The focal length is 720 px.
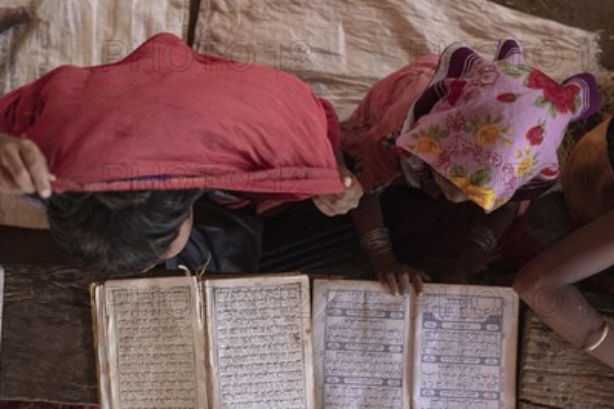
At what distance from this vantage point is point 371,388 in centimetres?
148

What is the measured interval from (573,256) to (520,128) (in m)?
0.30

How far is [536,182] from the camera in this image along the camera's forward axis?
1377 mm

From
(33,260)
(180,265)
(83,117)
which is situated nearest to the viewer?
(83,117)

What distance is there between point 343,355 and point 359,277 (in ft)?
0.55

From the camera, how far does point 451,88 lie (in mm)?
1282

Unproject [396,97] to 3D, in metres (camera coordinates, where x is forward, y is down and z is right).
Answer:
(1.50, -0.22, 0.18)

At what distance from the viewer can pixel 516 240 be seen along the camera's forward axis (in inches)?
65.3

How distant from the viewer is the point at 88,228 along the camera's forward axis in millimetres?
1037

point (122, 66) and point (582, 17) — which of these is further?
point (582, 17)

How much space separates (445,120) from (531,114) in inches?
5.4

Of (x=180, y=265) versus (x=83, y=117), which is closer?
(x=83, y=117)

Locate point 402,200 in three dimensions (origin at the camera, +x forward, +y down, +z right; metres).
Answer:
(1.65, -0.01, 0.21)

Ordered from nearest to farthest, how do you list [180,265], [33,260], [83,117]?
[83,117]
[180,265]
[33,260]

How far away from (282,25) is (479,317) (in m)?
0.97

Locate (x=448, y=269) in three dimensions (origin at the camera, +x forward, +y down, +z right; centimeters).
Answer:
(154, 14, 30)

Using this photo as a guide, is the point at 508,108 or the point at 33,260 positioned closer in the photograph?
the point at 508,108

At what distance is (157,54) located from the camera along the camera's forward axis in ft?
3.96

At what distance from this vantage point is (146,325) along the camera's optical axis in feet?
4.66

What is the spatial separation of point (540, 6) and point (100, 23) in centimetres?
122

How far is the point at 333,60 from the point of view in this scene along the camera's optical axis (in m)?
1.98

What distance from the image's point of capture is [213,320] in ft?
4.68

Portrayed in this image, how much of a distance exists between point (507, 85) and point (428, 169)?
0.24 m
